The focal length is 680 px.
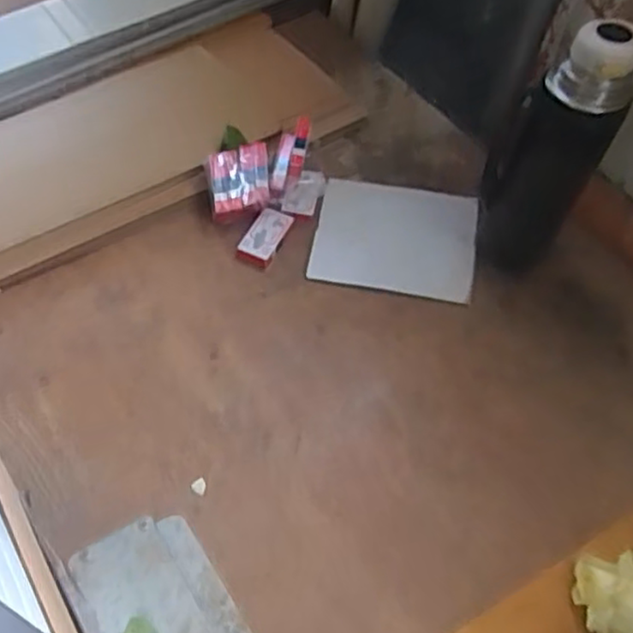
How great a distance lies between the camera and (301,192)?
76.9 centimetres

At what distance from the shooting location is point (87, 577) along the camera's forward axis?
51.4 centimetres

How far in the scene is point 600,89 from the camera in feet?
1.98

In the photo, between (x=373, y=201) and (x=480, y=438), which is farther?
(x=373, y=201)

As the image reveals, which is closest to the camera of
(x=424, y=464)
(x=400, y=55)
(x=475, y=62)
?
(x=424, y=464)

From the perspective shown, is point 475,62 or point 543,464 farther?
point 475,62

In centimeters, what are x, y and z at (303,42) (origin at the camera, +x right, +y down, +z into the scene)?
(-2.8, -38.4, 102.0)

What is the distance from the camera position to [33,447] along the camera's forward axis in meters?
0.60

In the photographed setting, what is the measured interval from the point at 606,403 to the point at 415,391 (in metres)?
0.18

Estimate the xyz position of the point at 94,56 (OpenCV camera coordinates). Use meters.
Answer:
(-0.294, -0.332, 0.888)

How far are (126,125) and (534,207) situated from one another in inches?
19.12

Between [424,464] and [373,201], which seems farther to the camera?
[373,201]

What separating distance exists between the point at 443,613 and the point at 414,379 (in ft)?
0.71

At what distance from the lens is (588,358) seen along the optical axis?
713mm

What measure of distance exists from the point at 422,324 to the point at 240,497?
0.855 feet

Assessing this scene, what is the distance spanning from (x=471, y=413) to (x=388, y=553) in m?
0.16

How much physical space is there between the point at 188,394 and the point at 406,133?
44.6cm

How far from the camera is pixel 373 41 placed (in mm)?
1007

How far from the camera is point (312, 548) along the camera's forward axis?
1.862 feet

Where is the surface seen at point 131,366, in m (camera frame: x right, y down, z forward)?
(-0.189, 0.053, 0.663)

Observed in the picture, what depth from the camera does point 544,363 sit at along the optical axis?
2.303ft

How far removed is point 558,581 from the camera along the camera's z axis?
0.57m

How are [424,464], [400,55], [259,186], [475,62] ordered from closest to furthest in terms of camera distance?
[424,464] → [259,186] → [475,62] → [400,55]
